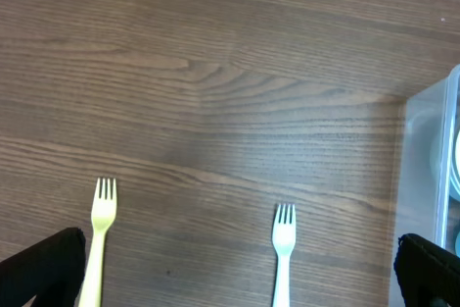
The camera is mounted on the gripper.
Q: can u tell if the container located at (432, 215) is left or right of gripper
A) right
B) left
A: A
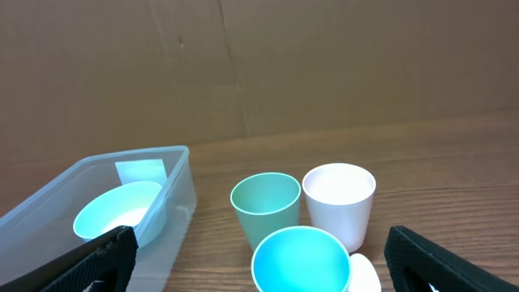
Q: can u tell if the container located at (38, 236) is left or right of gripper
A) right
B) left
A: B
